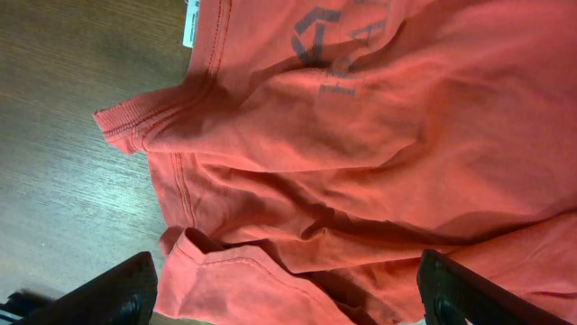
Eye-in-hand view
> lateral delta fingertips to the cloth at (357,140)
Right 45 mm
> Estimate how much forward motion is left before the fingertips come level with the cloth.
107 mm
